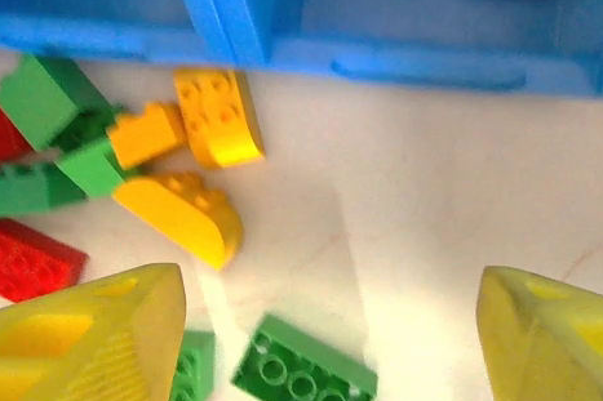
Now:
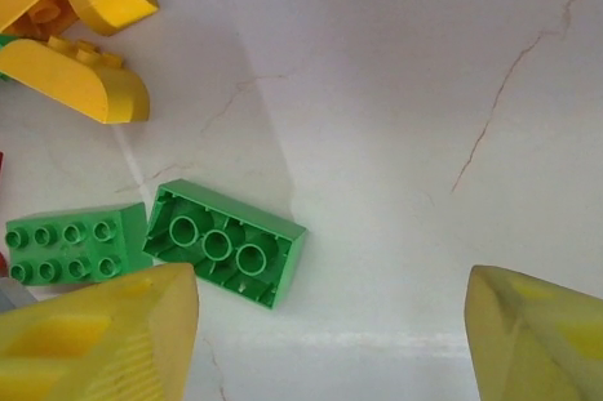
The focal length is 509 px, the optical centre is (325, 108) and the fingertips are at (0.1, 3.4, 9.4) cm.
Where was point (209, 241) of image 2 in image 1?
[296, 383]
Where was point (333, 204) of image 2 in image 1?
[404, 356]
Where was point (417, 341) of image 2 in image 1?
out of view
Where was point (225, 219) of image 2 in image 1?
[309, 361]
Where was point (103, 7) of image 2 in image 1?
[216, 147]
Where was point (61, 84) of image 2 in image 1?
[179, 227]
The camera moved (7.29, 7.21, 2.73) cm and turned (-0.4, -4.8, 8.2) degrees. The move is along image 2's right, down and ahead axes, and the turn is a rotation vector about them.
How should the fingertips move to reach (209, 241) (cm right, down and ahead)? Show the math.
Match in image 1: (296, 383)
Lens distortion: small
Corrected for the turn = (296, 383) rotated by (0.4, 4.8, -8.2) degrees = (378, 377)
Parallax in x = 378 - 209 = 169 px
Pixels from centre = 378 - 325 = 53 px
Depth = (focal length · move right - pixels from centre · move ahead) / parallax = (509 · 7.29 - 53 · 2.73) / 169 = (3710.61 - 144.69) / 169 = 3565.92 / 169 = 21.1 cm
Right of the camera = (x - centre x) · depth / focal length = (209 - 325) · 21.1 / 509 = -4.8 cm
Down from the camera = (y - centre y) · depth / focal length = (241 - 108) · 21.1 / 509 = 5.5 cm
Offset = (right, down, depth) - fingertips = (-4.8, 5.5, 21.1) - (0.1, 3.4, 9.4) = (-4.9, 2.1, 11.7) cm
Between the fingers? no
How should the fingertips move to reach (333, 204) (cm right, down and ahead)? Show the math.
Match in image 1: (404, 356)
Lens distortion: small
Corrected for the turn = (404, 356) rotated by (0.4, 4.8, -8.2) degrees = (483, 339)
Parallax in x = 483 - 333 = 150 px
Pixels from centre = 483 - 325 = 158 px
Depth = (focal length · move right - pixels from centre · move ahead) / parallax = (509 · 7.29 - 158 · 2.73) / 150 = (3710.61 - 431.34) / 150 = 3279.27 / 150 = 21.9 cm
Right of the camera = (x - centre x) · depth / focal length = (333 - 325) · 21.9 / 509 = 0.3 cm
Down from the camera = (y - centre y) · depth / focal length = (204 - 108) · 21.9 / 509 = 4.1 cm
Offset = (right, down, depth) - fingertips = (0.3, 4.1, 21.9) - (0.1, 3.4, 9.4) = (0.2, 0.7, 12.5) cm
Between the fingers? no
